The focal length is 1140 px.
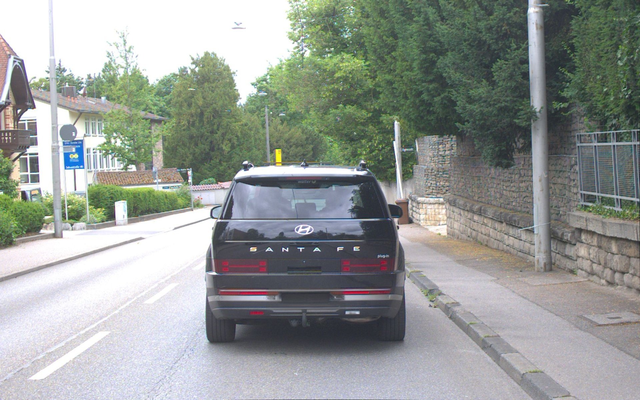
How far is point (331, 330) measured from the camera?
34.6 ft

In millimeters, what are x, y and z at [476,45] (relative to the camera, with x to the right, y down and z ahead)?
(2532, -2388, 18282)

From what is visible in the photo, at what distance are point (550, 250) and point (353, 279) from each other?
7309 millimetres

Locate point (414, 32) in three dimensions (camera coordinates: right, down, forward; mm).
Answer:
(1974, -3342, 23433)

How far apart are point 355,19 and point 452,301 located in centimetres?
3853

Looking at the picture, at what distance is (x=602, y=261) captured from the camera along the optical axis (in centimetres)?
1472

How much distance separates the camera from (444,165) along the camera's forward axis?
123 ft

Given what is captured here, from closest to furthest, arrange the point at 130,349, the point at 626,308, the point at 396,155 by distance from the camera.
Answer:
the point at 130,349 → the point at 626,308 → the point at 396,155

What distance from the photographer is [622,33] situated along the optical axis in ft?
44.8

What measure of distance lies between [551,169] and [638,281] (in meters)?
3.58

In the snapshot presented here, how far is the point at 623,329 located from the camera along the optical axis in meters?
10.7

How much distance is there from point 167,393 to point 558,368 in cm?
304

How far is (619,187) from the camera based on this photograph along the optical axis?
1402 cm

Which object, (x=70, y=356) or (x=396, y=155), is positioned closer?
(x=70, y=356)

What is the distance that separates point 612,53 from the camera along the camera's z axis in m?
13.9

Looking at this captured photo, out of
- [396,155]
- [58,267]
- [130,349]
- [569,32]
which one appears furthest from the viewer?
[396,155]

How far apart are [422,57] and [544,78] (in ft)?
18.2

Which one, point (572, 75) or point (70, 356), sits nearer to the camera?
point (70, 356)

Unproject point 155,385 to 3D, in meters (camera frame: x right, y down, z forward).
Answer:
(-1.28, 1.48, 9.01)

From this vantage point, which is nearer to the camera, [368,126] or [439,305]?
[439,305]

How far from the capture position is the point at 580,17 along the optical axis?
1796 centimetres

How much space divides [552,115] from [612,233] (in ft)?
9.72

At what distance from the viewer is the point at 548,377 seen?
335 inches
